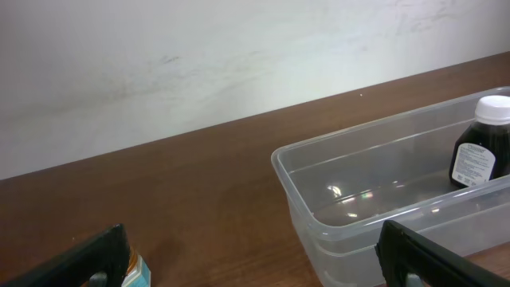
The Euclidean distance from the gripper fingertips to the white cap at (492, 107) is 298 mm.
